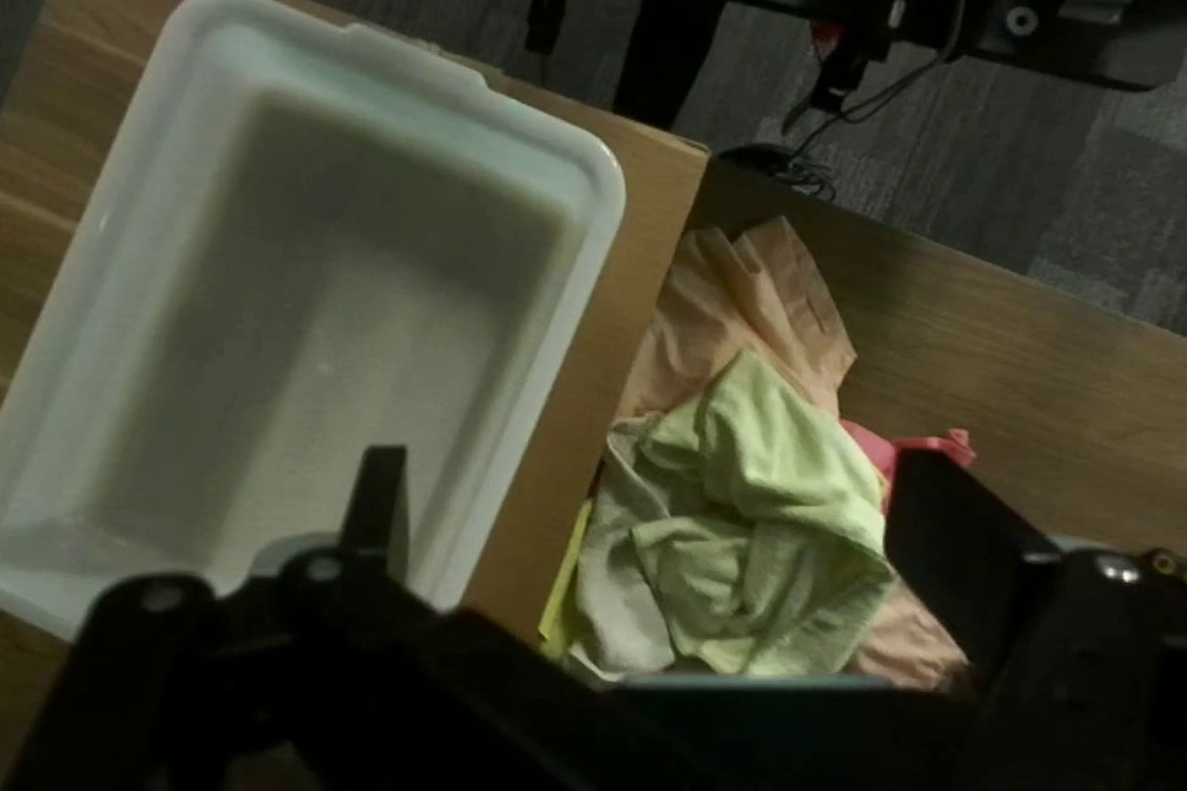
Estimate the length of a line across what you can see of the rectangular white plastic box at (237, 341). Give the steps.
True span ≈ 27.3 cm
Edges: (61, 266), (520, 462)
Span in the image = √((520 − 61)² + (462 − 266)²) = 499 px
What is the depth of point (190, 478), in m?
0.58
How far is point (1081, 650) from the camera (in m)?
0.09
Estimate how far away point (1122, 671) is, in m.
0.09
